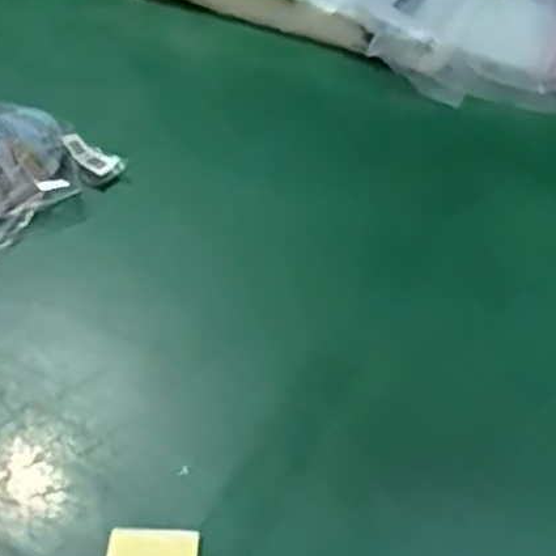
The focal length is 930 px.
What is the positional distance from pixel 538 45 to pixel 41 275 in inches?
23.65

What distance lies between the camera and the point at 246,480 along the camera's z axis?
58.0cm

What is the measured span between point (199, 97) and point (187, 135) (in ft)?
0.211

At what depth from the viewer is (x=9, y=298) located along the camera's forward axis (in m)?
0.695

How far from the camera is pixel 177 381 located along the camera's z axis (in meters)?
0.643

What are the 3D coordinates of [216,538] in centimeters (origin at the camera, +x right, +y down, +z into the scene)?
(-3.7, 15.5, 54.9)

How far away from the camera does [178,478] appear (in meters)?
0.580

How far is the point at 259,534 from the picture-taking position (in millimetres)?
552

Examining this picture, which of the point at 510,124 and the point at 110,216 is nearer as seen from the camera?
the point at 110,216

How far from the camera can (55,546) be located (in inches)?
21.25

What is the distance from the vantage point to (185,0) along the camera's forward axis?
1.068 m

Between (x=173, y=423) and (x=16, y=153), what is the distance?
0.284 metres

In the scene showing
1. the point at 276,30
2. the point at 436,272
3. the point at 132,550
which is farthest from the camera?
the point at 276,30

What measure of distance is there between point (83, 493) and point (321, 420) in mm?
162

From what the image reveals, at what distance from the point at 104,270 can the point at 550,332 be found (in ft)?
1.158

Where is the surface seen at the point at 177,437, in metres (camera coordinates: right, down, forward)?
(-0.066, 0.105, 0.606)

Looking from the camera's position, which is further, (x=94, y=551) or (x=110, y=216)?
(x=110, y=216)

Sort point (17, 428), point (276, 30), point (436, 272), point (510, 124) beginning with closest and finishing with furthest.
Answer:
point (17, 428)
point (436, 272)
point (510, 124)
point (276, 30)

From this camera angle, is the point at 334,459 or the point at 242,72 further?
the point at 242,72

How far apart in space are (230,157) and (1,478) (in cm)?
40.0

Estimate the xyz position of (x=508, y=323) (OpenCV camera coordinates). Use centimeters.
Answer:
(18.0, 3.6, 72.1)

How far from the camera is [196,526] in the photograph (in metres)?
0.557

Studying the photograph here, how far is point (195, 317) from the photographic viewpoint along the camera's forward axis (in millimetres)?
688
